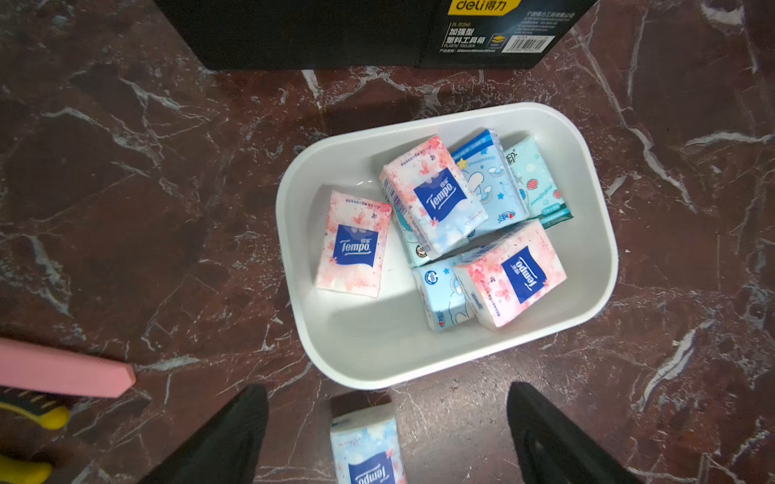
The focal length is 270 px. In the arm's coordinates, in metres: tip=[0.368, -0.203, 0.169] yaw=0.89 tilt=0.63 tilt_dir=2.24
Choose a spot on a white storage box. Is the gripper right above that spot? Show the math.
White storage box: pixel (369, 341)
Going straight down, the gripper lands at: (361, 328)
Error right in the image ≈ 0.006 m
Error up in the image ≈ -0.008 m
Image right, in the arm's axes = (cos(yaw), sin(yaw)) = (cos(0.89), sin(0.89)) = (0.629, 0.777)
Image up, in the arm's axes = (-sin(yaw), cos(yaw)) = (-0.777, 0.629)
Move = error right × image right + error up × image up = 0.006 × (0.629, 0.777) + (-0.008) × (-0.777, 0.629) = (0.010, 0.000) m
New position = tip + move = (0.368, -0.203) + (0.010, 0.000) = (0.378, -0.203) m
Distance to move = √(0.010² + 0.000²) = 0.010 m
Lined up (within 0.02 m)? 0.010 < 0.02, so yes
